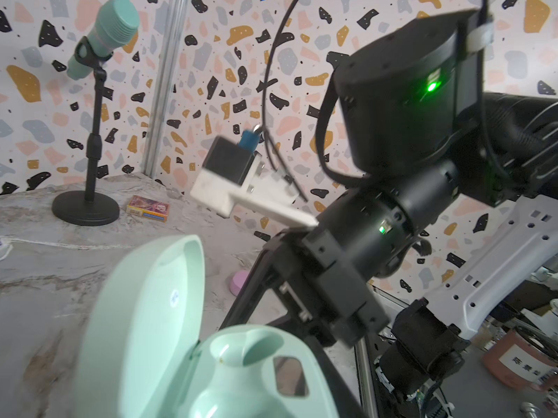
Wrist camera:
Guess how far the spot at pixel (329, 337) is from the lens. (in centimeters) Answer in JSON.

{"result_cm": 14.6}

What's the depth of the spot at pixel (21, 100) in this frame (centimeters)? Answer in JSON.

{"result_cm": 38.2}

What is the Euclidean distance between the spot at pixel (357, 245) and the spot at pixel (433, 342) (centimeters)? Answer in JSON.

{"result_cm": 30.9}

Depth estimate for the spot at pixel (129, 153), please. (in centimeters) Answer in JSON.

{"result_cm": 67.5}

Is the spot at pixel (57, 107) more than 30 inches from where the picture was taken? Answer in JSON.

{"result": false}

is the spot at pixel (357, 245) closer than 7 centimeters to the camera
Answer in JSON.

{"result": false}

